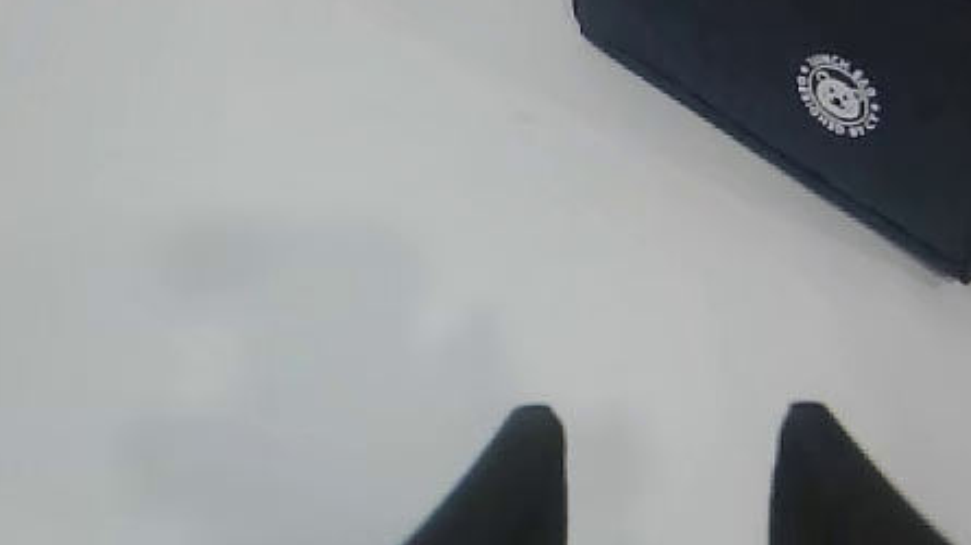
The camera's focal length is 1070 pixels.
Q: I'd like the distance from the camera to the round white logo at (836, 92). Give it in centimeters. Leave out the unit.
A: 37.3
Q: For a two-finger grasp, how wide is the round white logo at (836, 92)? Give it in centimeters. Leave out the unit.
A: 3.3
